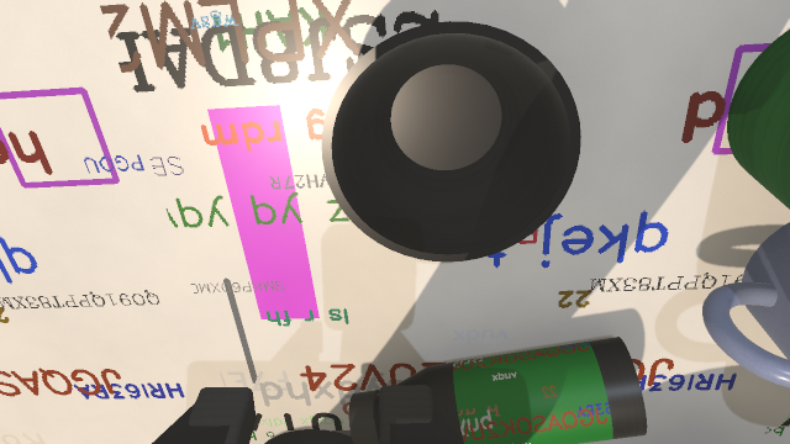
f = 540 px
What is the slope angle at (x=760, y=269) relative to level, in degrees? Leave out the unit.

90

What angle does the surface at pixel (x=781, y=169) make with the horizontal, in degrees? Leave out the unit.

89

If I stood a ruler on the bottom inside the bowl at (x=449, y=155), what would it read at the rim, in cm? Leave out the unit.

3.7

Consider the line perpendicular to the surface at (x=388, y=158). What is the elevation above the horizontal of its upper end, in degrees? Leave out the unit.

34

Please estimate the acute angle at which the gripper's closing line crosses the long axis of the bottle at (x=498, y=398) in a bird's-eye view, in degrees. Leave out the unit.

15

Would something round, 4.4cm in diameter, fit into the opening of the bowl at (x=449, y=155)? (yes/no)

yes

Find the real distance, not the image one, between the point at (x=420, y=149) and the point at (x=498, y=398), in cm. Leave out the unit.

12.2

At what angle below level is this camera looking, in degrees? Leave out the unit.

60

